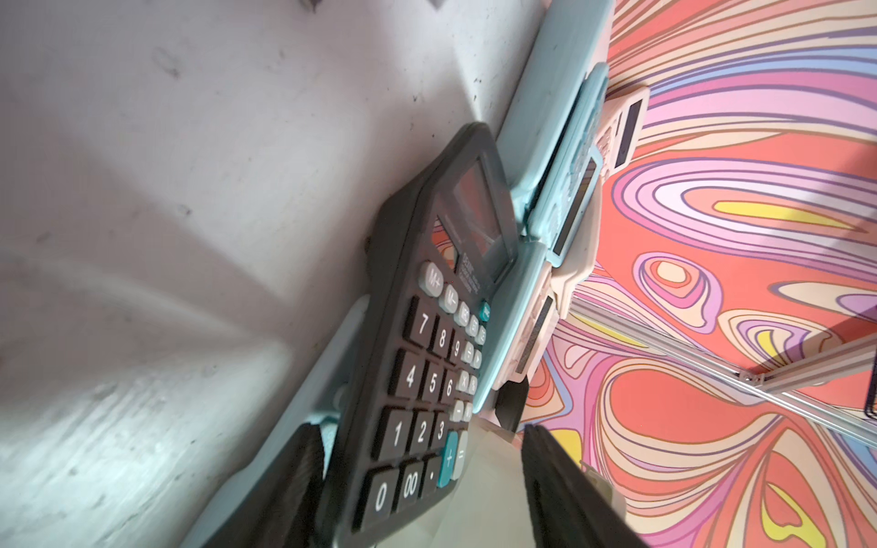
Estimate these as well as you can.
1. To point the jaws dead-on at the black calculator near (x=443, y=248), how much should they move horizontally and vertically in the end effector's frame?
0.1 cm to the right and 4.0 cm up
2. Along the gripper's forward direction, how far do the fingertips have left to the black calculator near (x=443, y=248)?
About 5.0 cm
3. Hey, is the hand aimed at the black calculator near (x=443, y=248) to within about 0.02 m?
No
